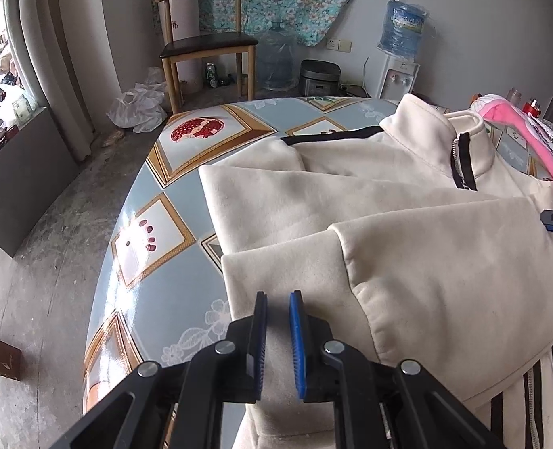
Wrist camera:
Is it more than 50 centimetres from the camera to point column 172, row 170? Nope
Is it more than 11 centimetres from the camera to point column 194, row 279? Yep
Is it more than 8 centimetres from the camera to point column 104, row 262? Yep
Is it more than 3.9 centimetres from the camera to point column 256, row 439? Yep
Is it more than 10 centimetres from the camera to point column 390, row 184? Yep
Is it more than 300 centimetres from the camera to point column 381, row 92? Nope
